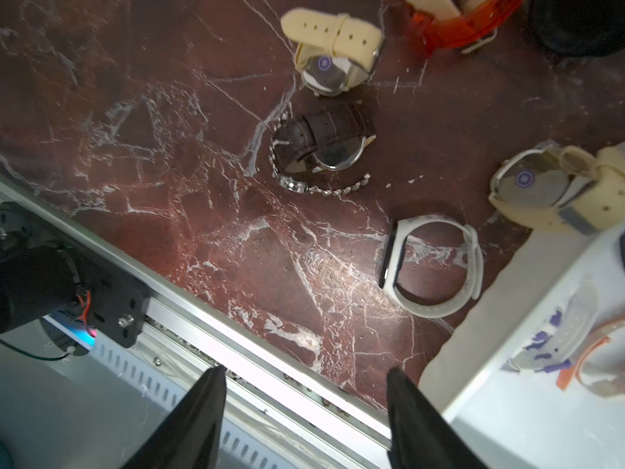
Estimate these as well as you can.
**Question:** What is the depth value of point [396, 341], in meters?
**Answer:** 0.211 m

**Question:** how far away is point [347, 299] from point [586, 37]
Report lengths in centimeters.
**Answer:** 19.3 cm

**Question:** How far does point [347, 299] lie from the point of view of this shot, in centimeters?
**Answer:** 21.3 cm

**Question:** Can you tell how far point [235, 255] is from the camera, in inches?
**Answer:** 9.0 in

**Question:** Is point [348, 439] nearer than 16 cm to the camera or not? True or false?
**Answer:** False

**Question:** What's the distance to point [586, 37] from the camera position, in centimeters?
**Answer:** 13.5 cm

